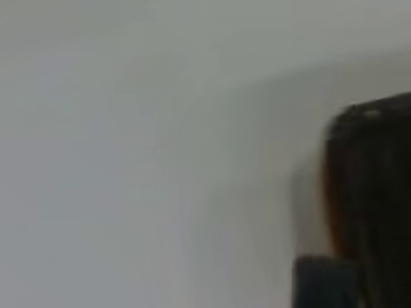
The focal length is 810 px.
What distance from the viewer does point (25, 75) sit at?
65.2 cm

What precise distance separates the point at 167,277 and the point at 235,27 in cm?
20.5

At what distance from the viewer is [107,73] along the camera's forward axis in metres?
0.644

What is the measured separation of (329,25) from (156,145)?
0.538 ft

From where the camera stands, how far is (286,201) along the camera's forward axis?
0.590 metres

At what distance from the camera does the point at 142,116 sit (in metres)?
0.628

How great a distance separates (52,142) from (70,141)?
1.5cm

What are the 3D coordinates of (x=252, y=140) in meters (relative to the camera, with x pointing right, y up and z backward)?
(0.035, 0.010, -0.609)

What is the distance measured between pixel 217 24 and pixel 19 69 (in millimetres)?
163

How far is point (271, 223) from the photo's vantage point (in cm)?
58.6

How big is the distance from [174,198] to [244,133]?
0.237ft

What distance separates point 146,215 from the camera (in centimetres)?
60.1

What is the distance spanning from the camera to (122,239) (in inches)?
23.50

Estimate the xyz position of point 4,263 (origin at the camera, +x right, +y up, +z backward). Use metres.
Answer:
(-0.147, -0.080, -0.601)

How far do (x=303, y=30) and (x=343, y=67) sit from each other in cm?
4.6

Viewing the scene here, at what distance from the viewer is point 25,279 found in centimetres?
59.5

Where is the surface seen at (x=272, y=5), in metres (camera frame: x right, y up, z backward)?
(0.054, 0.118, -0.645)

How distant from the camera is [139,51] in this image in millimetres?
647
